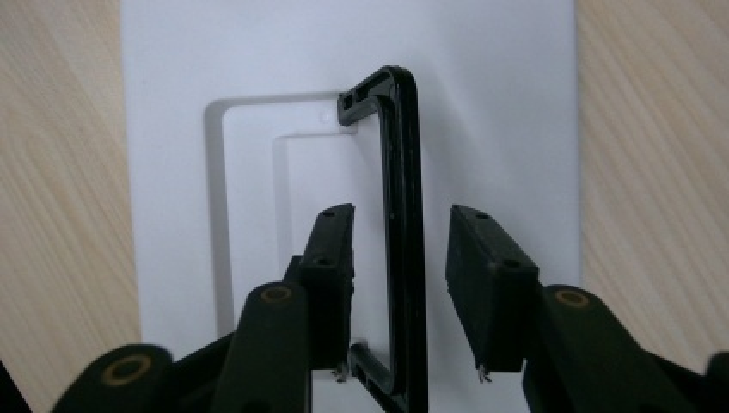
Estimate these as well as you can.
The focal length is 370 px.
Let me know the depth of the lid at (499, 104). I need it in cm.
16.3 centimetres

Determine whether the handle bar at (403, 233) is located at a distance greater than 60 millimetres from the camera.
yes

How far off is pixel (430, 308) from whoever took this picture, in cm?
17.0 centimetres

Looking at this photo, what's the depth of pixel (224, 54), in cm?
16.7 centimetres

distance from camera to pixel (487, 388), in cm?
17.0 centimetres

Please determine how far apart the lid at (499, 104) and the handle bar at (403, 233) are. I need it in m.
0.101 metres

